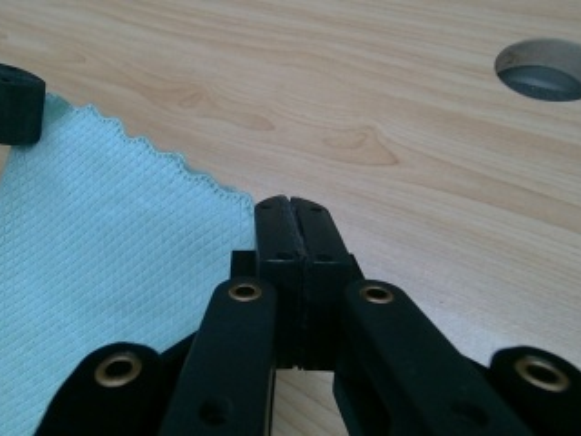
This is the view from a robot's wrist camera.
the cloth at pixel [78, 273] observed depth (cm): 13.0
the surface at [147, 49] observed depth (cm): 26.8
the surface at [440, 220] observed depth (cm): 17.4
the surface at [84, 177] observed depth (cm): 13.9
